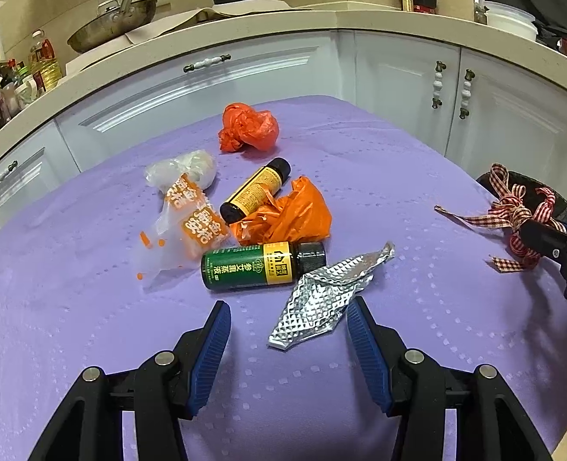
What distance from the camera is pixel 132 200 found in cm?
24.8

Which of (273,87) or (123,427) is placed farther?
(273,87)

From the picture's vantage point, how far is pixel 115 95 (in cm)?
46.1

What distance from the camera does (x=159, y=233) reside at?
0.497 feet

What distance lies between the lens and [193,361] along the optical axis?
0.246 ft

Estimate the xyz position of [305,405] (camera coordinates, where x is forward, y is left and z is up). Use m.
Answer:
(0.103, -0.010, -0.081)

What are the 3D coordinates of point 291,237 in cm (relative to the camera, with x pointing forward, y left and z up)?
(15.6, -0.5, -0.4)

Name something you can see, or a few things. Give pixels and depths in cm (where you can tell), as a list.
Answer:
- pan [112, 24]
- red plastic wad [248, 127]: 24.2 cm
- green bottle [259, 266]: 14.2 cm
- clear printed bag [181, 222]
- yellow-labelled dark bottle [255, 190]: 19.1 cm
- purple tablecloth [112, 339]: 13.5 cm

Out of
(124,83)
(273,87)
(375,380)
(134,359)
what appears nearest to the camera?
(375,380)

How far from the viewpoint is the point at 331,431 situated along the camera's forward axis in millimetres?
92

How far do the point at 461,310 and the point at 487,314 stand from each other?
19 mm

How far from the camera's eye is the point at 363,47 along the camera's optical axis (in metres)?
0.601

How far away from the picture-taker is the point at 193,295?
0.156 m

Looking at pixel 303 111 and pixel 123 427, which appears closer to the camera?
pixel 123 427

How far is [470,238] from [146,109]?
66.4 cm

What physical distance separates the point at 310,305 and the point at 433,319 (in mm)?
70

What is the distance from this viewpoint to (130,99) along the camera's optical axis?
0.490 metres

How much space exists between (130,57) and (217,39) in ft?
0.687
